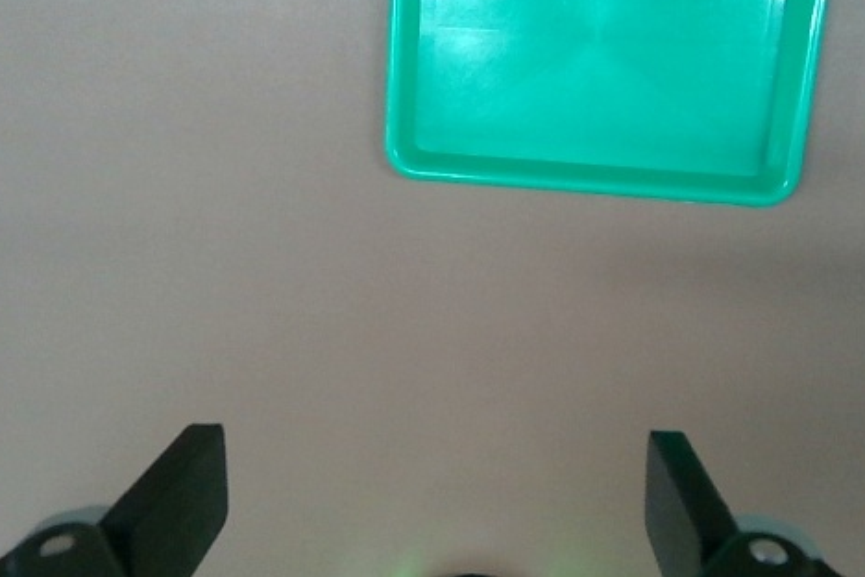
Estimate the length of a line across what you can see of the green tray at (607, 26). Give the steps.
Actual span: about 33.7 cm
Opposite edges: (390, 22), (819, 40)
Span in pixels = sqrt((819 - 390)^2 + (40 - 22)^2) = 429 px
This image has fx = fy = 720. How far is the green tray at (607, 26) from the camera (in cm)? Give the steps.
Depth = focal length * actual span / span in pixels = 720 * 33.7 / 429 = 56.6 cm
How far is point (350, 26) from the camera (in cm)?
60.2
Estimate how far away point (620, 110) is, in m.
0.596
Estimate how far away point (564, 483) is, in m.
0.674
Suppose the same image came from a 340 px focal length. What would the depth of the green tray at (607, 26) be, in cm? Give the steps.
Depth = focal length * actual span / span in pixels = 340 * 33.7 / 429 = 26.7 cm
